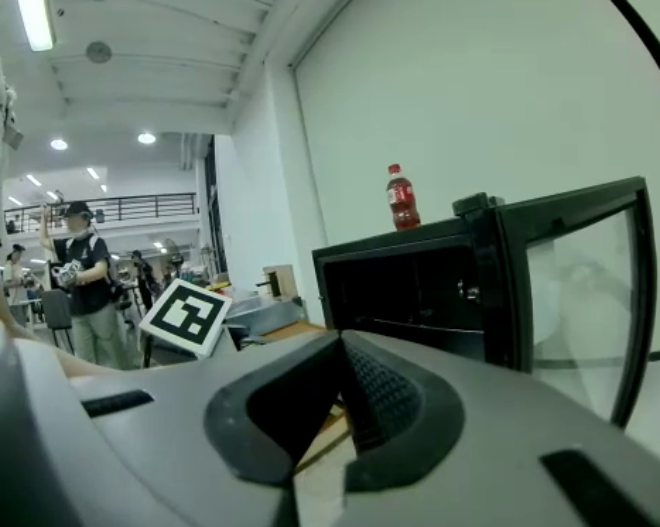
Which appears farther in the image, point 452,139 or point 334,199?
point 334,199

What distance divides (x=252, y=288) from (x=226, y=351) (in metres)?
2.17

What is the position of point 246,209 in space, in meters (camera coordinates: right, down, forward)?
(-0.811, -0.502, 1.946)

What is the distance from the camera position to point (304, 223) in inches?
51.57

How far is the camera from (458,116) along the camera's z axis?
23.36 inches

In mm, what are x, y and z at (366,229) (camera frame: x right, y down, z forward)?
(190, -173, 1082)

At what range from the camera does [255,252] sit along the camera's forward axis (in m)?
1.92

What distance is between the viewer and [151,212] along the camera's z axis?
16.179 feet

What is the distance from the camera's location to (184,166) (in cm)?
523.7

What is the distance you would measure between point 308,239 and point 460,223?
1148mm

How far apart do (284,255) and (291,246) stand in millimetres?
129

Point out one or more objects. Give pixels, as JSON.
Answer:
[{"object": "person", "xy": [85, 266]}]

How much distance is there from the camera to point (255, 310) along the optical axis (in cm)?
111.7

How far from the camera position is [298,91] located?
1.32 metres

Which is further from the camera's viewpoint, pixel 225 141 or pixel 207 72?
pixel 225 141

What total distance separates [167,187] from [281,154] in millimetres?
6004

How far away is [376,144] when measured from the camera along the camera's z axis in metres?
0.92

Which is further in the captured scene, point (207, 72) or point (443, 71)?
point (207, 72)
